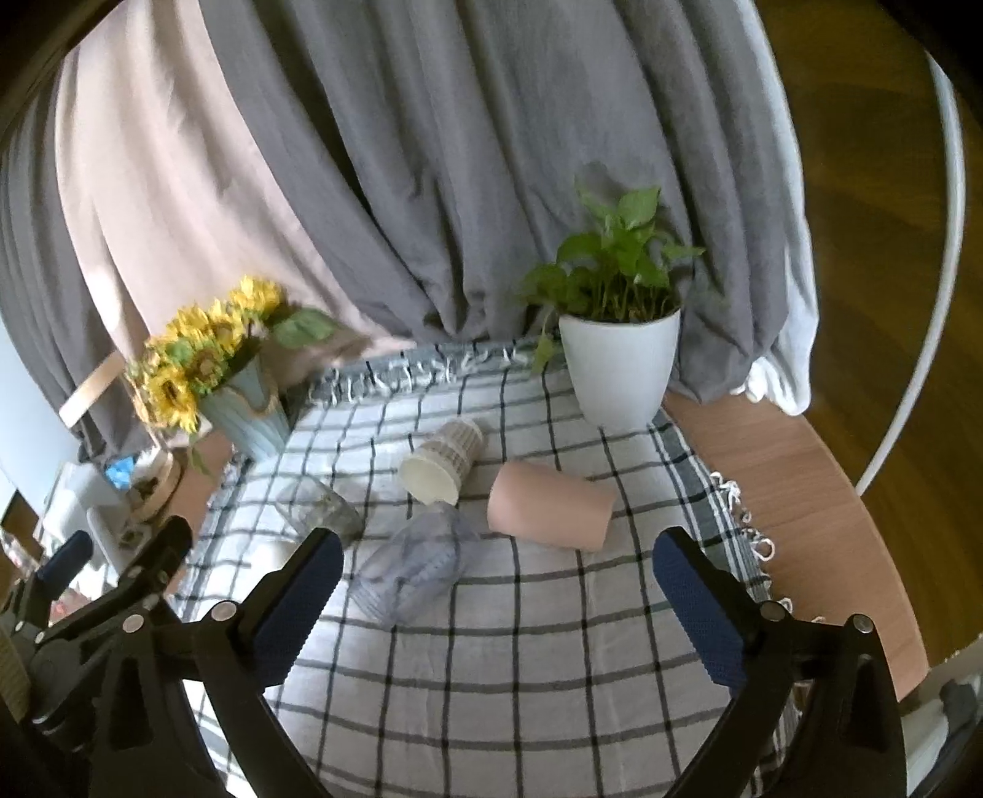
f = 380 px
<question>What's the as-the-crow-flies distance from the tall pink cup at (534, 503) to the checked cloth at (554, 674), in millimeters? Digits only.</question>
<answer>150</answer>
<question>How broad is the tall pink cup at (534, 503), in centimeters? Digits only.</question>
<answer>6.7</answer>
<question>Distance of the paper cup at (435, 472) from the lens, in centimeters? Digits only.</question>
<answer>37.6</answer>
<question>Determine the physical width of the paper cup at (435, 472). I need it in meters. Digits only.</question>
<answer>0.059</answer>
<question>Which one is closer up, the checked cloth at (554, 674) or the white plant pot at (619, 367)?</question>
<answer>checked cloth</answer>
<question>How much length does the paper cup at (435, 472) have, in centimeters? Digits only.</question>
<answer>10.6</answer>
